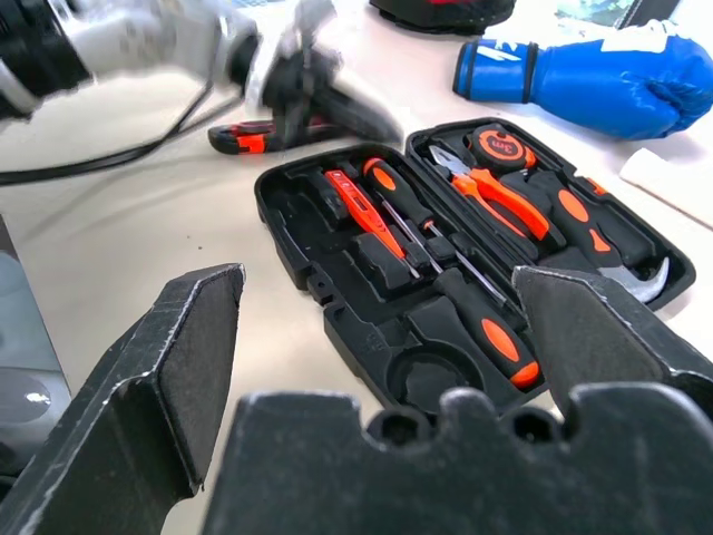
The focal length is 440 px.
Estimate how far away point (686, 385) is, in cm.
5.7
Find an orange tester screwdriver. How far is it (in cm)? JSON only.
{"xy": [362, 211], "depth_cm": 33.8}
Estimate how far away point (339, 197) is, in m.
0.347
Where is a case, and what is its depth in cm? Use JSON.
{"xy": [402, 331], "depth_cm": 28.0}
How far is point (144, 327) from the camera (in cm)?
6.5
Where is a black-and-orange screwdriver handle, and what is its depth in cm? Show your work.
Pixel: (494, 334)
Edge pixels: (440, 274), (534, 383)
Span in the image = √((534 - 440)² + (383 - 274)²) = 144 px
True span ≈ 9.1 cm
Distance from the camera = focal length · true span / span in the image = 440 · 9.1 / 144 = 27.8 cm
